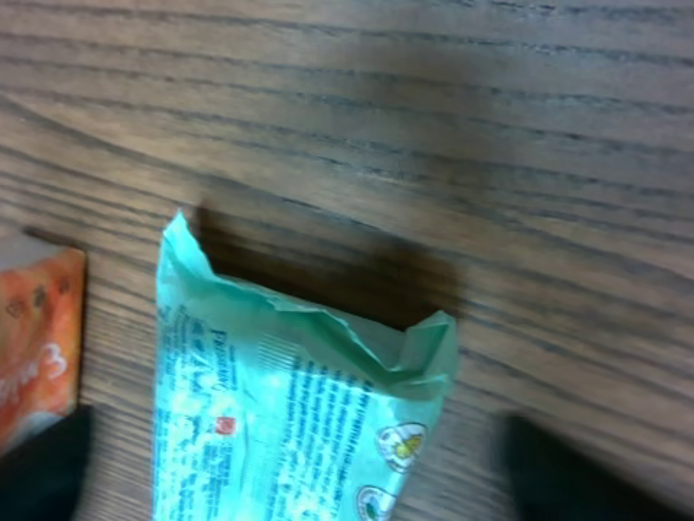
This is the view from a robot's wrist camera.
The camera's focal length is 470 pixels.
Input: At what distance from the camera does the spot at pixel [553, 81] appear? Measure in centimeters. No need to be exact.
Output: Estimated at 10 cm.
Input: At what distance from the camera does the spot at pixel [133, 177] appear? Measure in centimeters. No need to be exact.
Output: Estimated at 12 cm.
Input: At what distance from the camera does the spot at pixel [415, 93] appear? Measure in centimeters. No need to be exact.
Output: Estimated at 11 cm.
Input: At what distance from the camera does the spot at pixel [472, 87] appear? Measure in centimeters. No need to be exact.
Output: Estimated at 11 cm.
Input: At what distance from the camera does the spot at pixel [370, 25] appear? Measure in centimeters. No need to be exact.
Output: Estimated at 11 cm.
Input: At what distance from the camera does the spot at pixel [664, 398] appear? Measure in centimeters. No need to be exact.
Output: Estimated at 12 cm.
